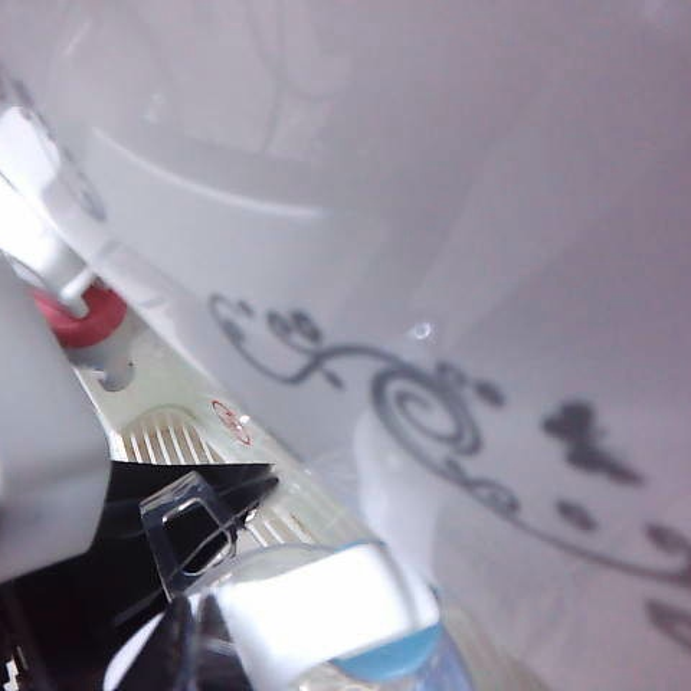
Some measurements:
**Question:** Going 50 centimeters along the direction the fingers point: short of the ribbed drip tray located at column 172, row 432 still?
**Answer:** no

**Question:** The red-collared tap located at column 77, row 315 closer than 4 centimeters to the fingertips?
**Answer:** no

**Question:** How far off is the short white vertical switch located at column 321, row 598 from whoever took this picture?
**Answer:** About 10.2 centimeters.

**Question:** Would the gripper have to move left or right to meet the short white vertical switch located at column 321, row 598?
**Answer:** Going by the photo, right.

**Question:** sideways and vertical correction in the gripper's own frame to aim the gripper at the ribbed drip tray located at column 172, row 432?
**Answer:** It's 3.7 centimeters to the left and 14.3 centimeters down.

